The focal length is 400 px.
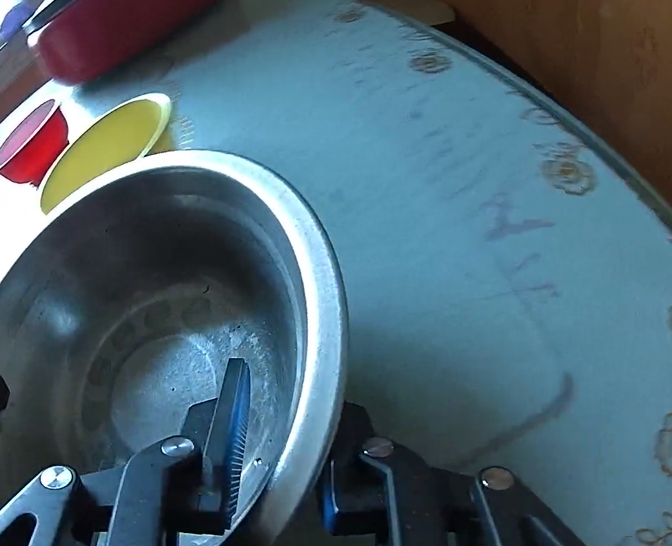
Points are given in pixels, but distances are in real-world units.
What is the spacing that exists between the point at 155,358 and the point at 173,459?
10.0cm

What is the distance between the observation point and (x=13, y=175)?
28.4cm

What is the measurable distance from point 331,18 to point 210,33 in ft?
0.562

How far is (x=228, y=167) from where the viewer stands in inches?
5.34

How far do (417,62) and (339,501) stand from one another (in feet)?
0.838

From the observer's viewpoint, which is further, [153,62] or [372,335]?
[153,62]

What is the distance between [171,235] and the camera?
16.4cm

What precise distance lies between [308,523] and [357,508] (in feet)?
0.224

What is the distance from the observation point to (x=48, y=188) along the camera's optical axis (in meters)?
0.222

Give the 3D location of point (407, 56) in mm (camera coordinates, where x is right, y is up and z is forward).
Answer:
(55, 149, 244)

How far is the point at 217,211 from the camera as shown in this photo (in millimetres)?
148

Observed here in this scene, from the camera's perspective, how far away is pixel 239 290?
0.156 metres

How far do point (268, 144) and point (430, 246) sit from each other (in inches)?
4.93

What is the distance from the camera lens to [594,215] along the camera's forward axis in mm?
147

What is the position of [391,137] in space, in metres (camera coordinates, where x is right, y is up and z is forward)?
(0.032, 0.072, 0.205)

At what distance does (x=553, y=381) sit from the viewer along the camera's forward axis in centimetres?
12.2

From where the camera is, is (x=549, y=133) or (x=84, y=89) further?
(x=84, y=89)

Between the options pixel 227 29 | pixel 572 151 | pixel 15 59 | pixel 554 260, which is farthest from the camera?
pixel 15 59

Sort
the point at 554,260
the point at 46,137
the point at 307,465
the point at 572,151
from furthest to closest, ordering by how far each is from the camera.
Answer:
the point at 46,137 → the point at 572,151 → the point at 554,260 → the point at 307,465

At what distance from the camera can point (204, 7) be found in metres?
0.440

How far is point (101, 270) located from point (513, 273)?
7.28 inches

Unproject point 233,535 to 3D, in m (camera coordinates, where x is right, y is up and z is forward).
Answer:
(-0.019, -0.055, 0.068)
